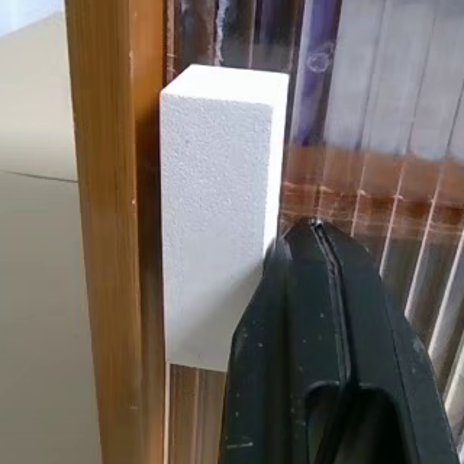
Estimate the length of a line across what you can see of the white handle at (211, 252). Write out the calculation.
True size ≈ 5.4 cm
Opposite edges: (202, 368), (226, 68)
Size in the image = √((226 − 202)² + (368 − 68)²) = 301 px
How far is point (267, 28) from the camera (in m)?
0.099
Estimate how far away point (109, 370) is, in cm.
10.9
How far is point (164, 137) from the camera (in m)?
0.089
